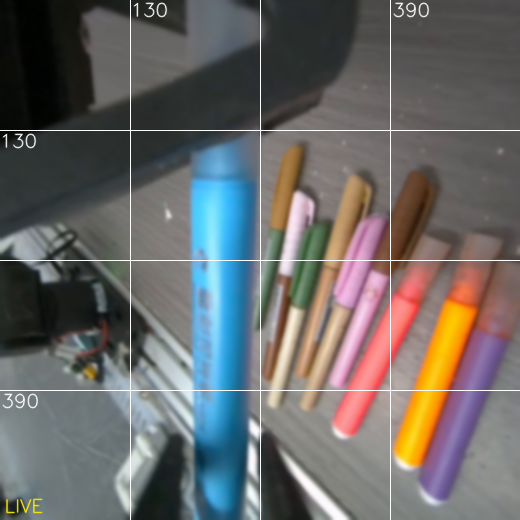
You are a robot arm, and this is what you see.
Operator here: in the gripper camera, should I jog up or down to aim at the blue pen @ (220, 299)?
Up.
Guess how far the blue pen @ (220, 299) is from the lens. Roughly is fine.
7 cm.
